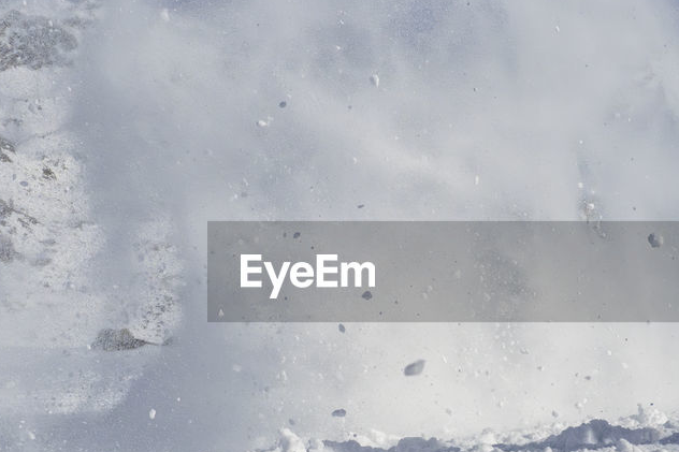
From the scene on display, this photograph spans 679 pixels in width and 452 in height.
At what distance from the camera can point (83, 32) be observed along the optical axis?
62.6 feet

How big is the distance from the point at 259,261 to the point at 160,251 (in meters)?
2.39

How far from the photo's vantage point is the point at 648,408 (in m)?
5.56

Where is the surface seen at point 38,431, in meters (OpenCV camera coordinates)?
(-2.29, 1.59, 5.70)

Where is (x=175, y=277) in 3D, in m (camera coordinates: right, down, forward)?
(-1.95, 0.64, 8.92)

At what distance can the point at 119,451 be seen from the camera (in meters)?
5.25

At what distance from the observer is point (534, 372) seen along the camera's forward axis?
25.0ft

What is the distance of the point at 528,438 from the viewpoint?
4.62 metres

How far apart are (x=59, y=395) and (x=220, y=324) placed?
1902mm

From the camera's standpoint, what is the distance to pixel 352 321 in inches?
319

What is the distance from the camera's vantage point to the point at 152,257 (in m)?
17.3

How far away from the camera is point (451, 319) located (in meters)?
8.32

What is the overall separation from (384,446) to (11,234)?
79800 mm

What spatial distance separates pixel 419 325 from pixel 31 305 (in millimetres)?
60311

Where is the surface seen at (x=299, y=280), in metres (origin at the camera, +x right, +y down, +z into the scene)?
(-0.50, 0.73, 9.40)

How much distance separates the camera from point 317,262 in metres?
9.93
